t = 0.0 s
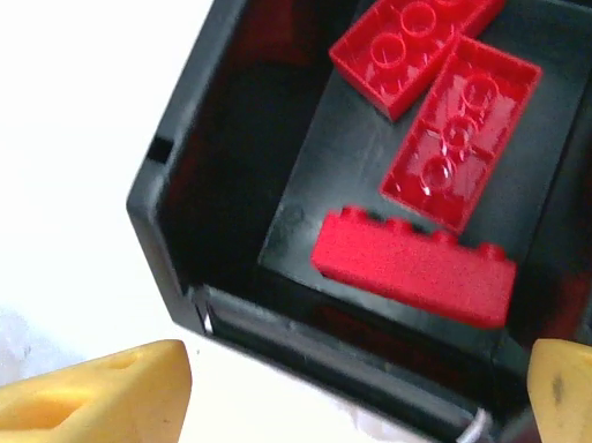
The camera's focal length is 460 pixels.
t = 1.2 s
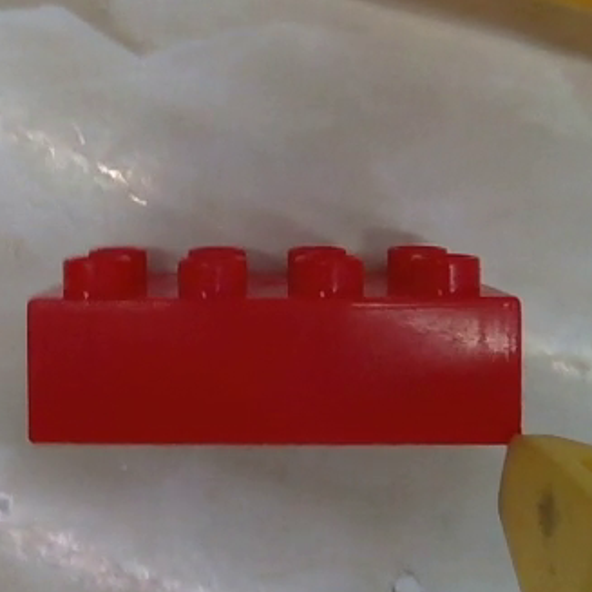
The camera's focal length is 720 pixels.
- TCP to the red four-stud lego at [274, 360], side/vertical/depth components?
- 0.5 centimeters right, then 1.2 centimeters up, then 0.8 centimeters forward
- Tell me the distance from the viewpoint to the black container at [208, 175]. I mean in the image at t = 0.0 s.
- about 13.3 centimeters
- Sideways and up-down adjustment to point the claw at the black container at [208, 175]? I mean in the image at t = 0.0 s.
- 4.4 centimeters left, then 1.9 centimeters up
